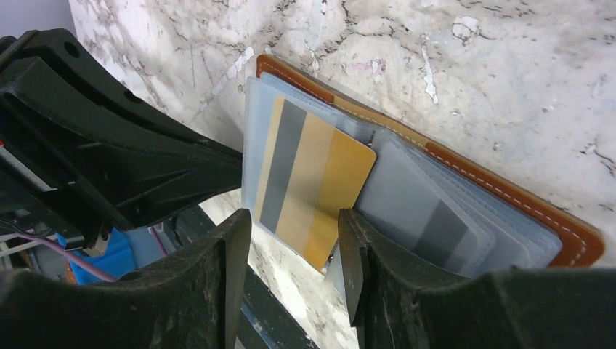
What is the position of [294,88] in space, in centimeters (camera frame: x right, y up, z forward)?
(-0.7, 4.1, 14.7)

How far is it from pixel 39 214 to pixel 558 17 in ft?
0.71

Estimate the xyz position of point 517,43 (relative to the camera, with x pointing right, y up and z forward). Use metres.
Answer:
(0.058, 0.037, 0.088)

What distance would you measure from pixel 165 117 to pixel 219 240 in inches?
4.14

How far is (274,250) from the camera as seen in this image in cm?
22.7

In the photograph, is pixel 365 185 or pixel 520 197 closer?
pixel 520 197

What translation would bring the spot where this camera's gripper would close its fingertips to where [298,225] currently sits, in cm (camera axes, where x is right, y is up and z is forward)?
(0.0, -0.9, 2.5)

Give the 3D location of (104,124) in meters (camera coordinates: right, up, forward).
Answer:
(-0.096, 0.024, 0.145)

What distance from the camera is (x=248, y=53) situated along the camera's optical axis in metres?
0.18

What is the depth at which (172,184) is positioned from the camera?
0.602 ft

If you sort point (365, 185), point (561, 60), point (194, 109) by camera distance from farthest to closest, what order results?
point (194, 109)
point (365, 185)
point (561, 60)

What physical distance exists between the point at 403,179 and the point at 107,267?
756 millimetres

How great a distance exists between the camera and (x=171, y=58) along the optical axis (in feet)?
0.85

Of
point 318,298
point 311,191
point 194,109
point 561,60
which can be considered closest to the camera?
point 561,60

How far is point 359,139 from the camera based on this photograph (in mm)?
129

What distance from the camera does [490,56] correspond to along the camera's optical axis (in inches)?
3.68

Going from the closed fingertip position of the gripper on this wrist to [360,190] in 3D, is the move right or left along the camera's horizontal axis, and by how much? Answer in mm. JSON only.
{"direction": "right", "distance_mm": 28}

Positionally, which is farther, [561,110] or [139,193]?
[139,193]

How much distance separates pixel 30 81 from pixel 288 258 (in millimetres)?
164

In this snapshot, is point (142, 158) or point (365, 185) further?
point (142, 158)

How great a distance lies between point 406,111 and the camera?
11.9 cm

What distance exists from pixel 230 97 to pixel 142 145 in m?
0.07

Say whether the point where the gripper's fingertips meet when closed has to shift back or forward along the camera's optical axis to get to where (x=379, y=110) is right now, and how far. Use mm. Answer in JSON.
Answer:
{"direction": "back", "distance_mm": 21}

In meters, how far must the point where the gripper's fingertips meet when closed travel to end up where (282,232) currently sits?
0.04

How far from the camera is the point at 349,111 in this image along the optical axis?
0.436ft

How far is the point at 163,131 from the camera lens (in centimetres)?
17.1

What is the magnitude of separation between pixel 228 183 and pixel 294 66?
3.24 inches
